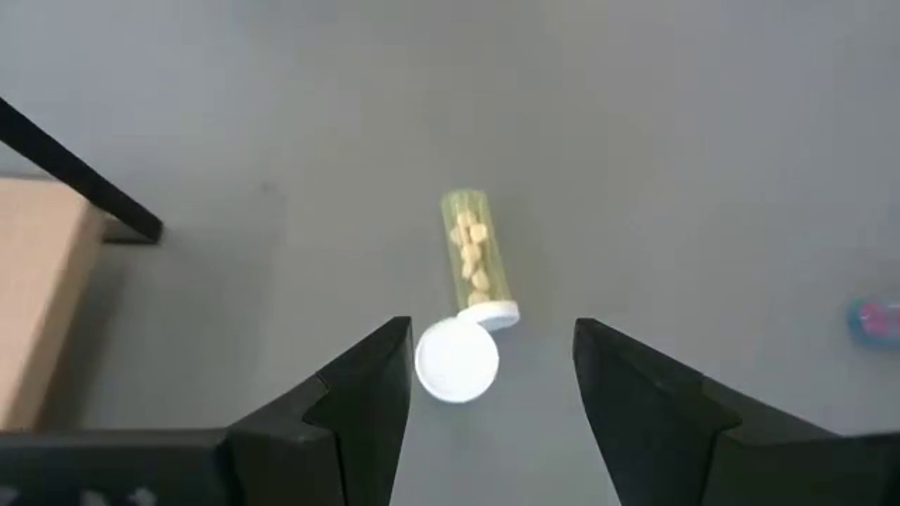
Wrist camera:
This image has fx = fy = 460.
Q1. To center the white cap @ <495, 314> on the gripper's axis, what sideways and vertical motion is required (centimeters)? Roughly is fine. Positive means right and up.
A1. 1, -3

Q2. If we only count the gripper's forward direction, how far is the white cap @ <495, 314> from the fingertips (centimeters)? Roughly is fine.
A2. 7

